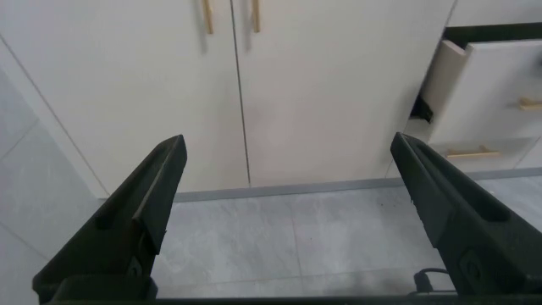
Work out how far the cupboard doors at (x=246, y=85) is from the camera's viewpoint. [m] 0.598
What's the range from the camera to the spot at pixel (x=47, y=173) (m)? 0.617
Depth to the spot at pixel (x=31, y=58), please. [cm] 51.0
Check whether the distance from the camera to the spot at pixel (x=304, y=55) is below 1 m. Yep
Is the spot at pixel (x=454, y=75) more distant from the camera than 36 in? Nope
